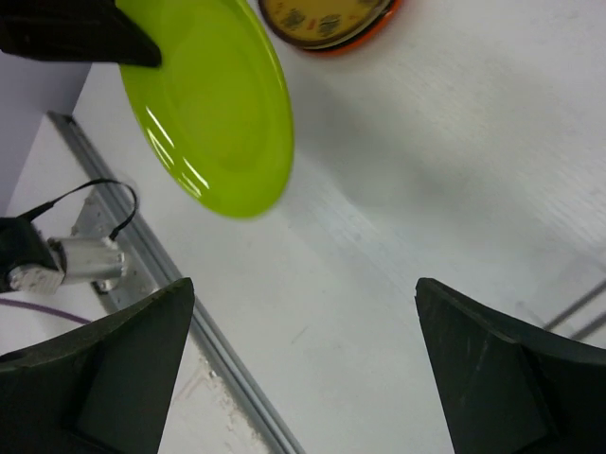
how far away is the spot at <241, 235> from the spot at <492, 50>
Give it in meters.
Approximately 0.297 m
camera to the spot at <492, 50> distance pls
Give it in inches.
Approximately 11.2 in
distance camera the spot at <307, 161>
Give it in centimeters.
Approximately 37.5 cm
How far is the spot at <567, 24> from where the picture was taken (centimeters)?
Approximately 26.1 cm
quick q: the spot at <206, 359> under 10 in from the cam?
Nope
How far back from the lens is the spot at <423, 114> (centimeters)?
Approximately 31.5 cm
